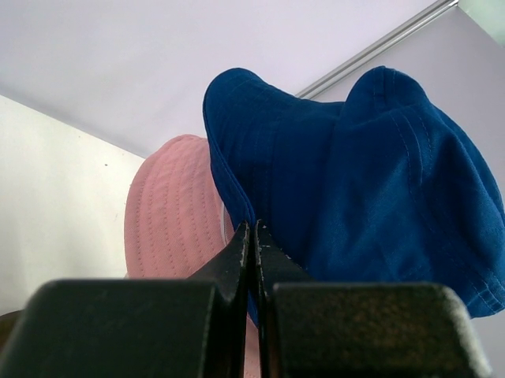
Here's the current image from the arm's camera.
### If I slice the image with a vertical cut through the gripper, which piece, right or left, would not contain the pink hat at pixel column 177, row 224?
Right

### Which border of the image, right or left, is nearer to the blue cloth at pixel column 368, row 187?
Right

